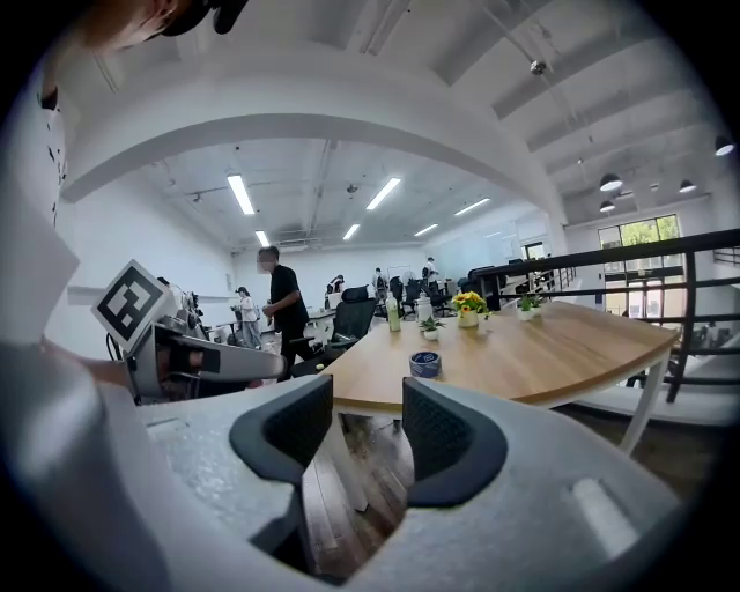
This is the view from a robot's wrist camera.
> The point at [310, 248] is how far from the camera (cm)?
The camera is 549.1cm from the point at [310, 248].
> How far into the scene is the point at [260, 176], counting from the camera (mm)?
The depth is 2560mm.
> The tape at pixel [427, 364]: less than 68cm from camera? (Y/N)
Y
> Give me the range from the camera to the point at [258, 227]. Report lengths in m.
It's 4.353m away.
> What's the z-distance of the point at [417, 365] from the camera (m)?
The camera is 0.438m from the point at [417, 365].
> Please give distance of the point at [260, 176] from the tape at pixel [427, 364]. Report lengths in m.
I'd say 3.864m.
